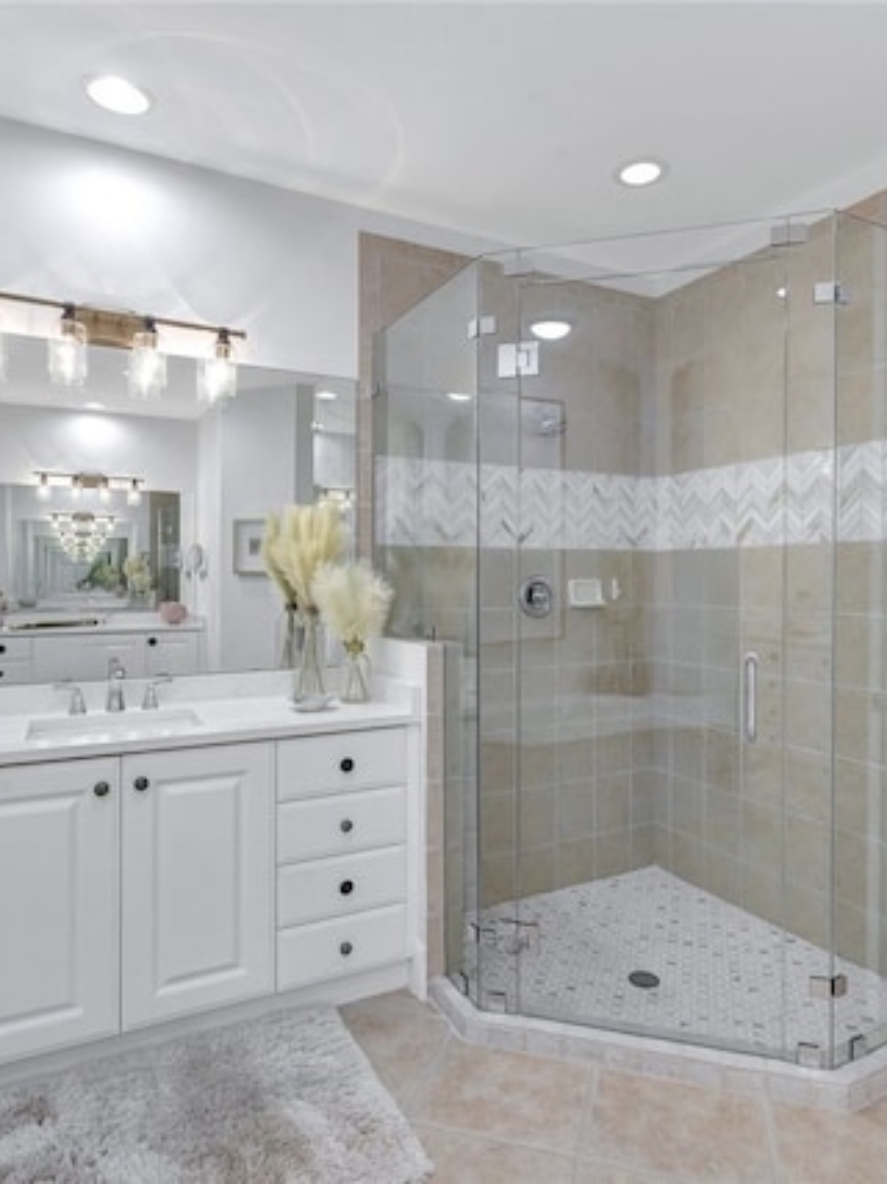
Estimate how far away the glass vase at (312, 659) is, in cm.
248.6
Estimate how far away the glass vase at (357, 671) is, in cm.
253.9
